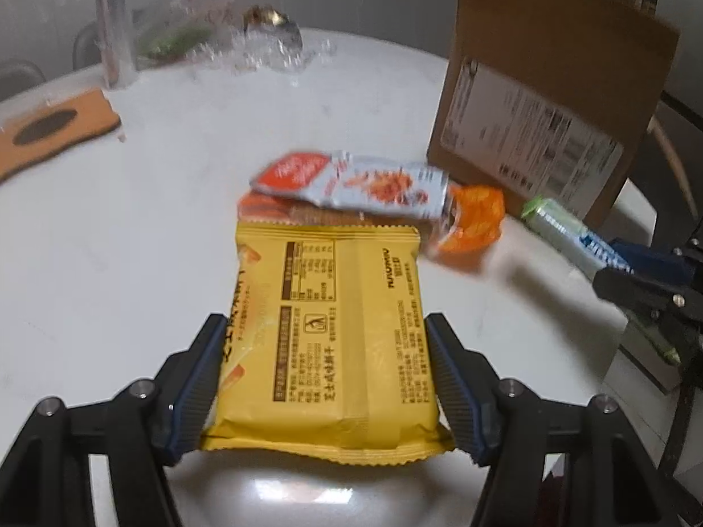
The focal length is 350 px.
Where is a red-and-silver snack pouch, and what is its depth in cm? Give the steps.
Position in the image: (356, 184)
Edges: (263, 170), (448, 197)
Size in pixels = √((448 − 263)² + (197 − 170)²) = 187 px
Real size ≈ 12.5 cm
Distance from the camera = focal length × real size ÷ size in pixels = 350 × 12.5 ÷ 187 = 23.4 cm
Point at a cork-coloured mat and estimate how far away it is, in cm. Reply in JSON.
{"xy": [49, 127], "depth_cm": 30.4}
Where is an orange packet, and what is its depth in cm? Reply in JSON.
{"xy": [476, 218], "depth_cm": 21.6}
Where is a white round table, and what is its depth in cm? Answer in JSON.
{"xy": [100, 252], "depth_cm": 18.7}
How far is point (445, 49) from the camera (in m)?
1.78
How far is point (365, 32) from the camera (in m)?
1.39
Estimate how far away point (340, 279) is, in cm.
12.5
